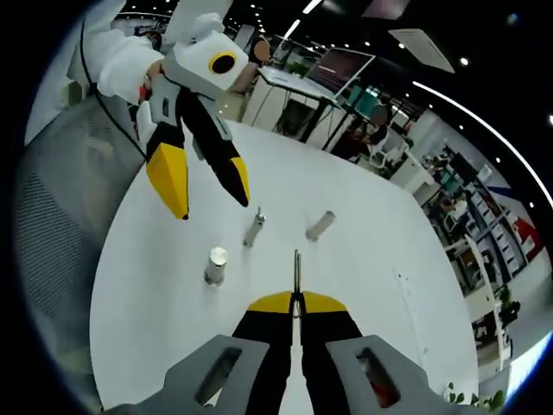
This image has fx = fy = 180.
How far into the scene is point [441, 254], counting from the camera? Answer: It's roughly 617 mm from the lens.
What distance separates point [148, 243] from the camera? Answer: 190 mm or so.
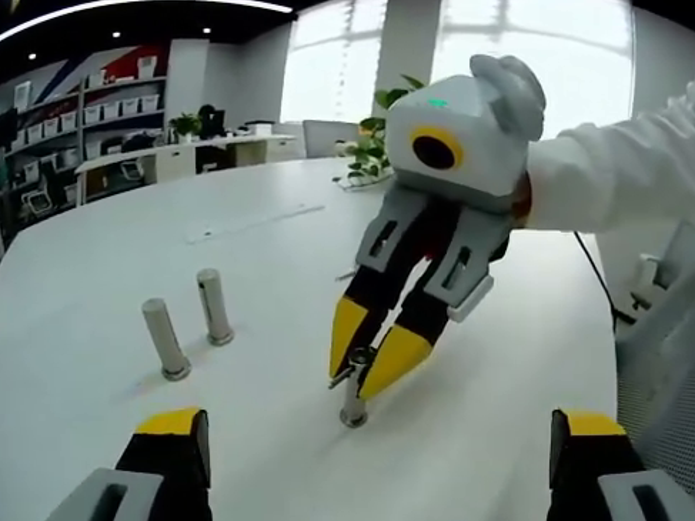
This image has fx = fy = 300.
How far into the scene is point [206, 361], counting from the camera? Answer: It's roughly 222 mm from the lens.
What distance separates point [177, 221] from the camera? Answer: 514 mm or so.
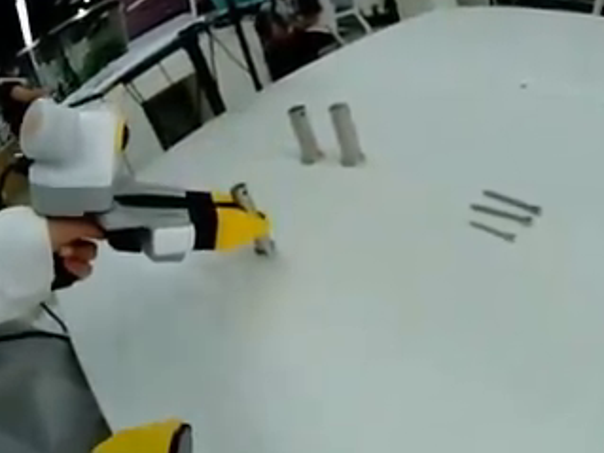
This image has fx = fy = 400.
How far into the scene is point [497, 131], counting from the camera? Answer: It's roughly 379 mm from the lens.
What distance separates point [601, 232] from the camera? Answer: 231 mm or so.
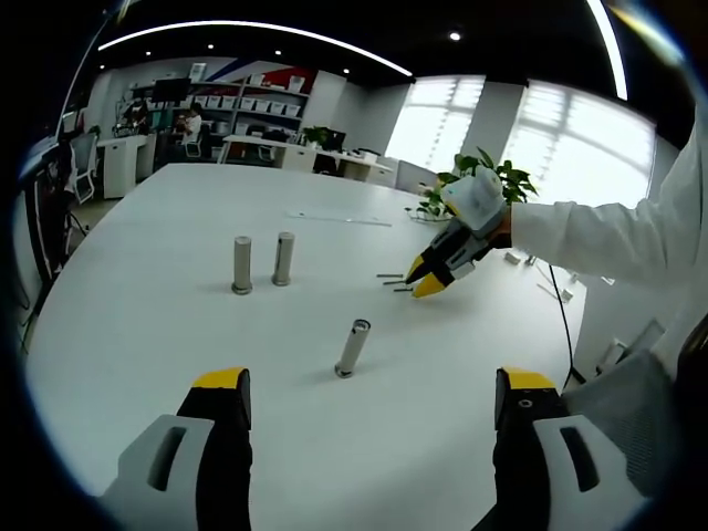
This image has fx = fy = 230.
How far into the scene is point [440, 416], counting from the camera? Answer: It's roughly 182 mm from the lens.
What distance separates point [187, 210] from the camera? Answer: 360 mm or so.
